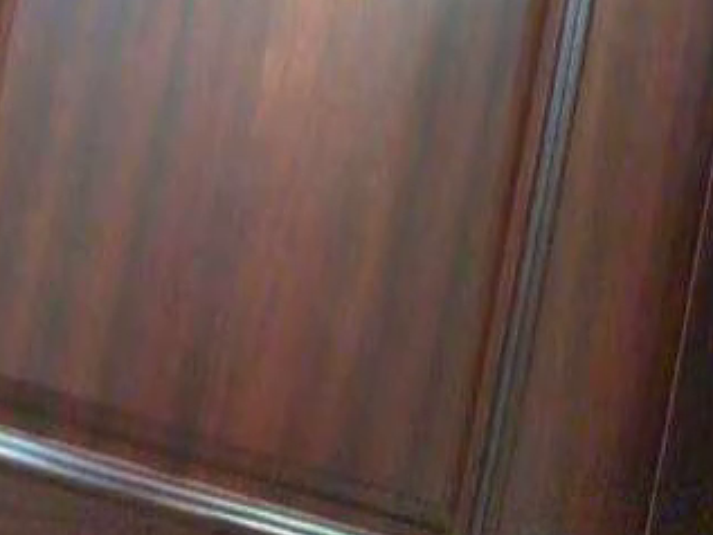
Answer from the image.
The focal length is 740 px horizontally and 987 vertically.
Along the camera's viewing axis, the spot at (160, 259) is 478 mm out.
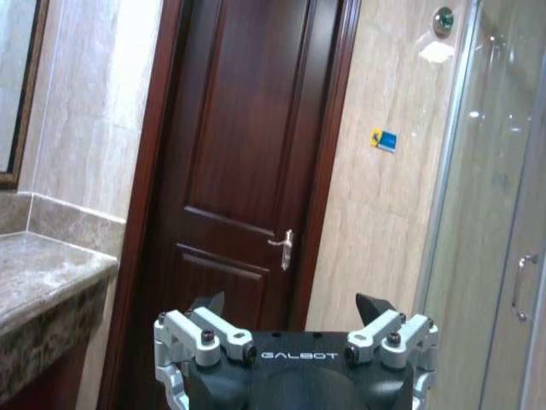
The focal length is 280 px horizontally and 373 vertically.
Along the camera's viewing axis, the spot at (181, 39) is 1166 mm out.
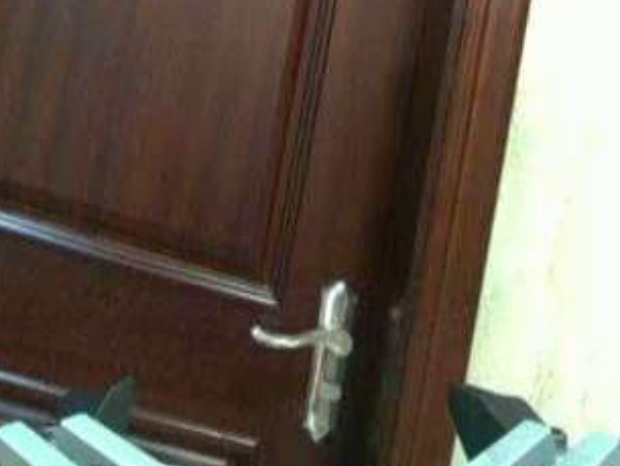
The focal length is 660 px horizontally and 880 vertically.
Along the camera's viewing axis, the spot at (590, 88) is 723 mm out.
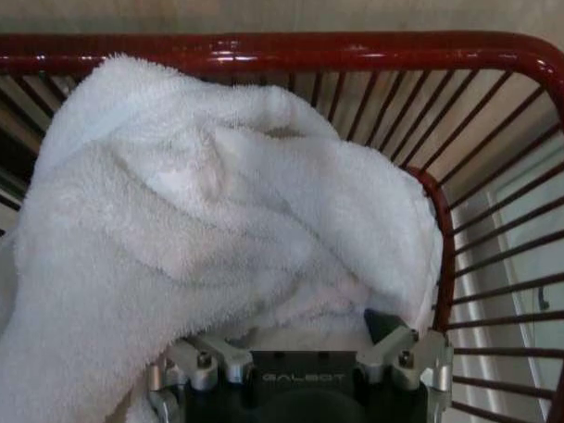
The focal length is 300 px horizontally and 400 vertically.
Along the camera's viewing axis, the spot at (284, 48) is 175 mm out.
